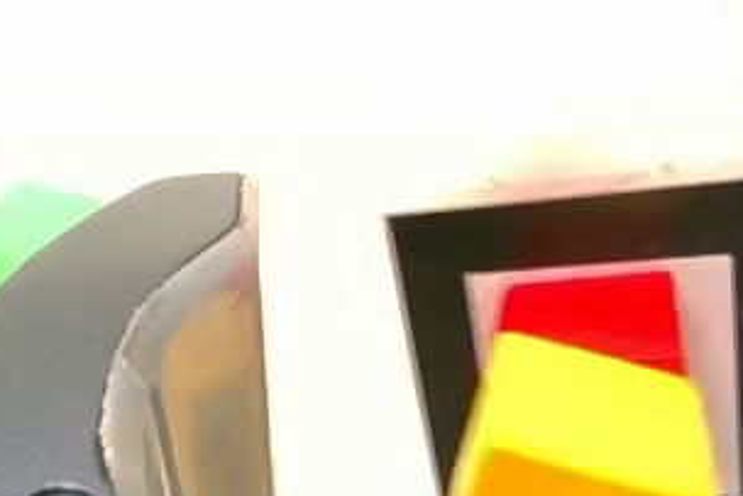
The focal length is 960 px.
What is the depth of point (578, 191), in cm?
22.3
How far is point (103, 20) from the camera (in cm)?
24.1
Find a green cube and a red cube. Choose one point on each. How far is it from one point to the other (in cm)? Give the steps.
Green cube: at (3, 245), depth ≈ 23.8 cm
Red cube: at (595, 313), depth ≈ 21.7 cm
Difference across the image ≈ 14.1 cm
Depth difference = 23.8 − 21.7 = 2.1 cm
Straight-line distance = √(difference across the image² + depth difference²) = √(14.1² + 2.1²) = 14.3 cm
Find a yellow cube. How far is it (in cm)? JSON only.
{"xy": [582, 463], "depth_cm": 16.3}
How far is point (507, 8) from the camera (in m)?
0.210
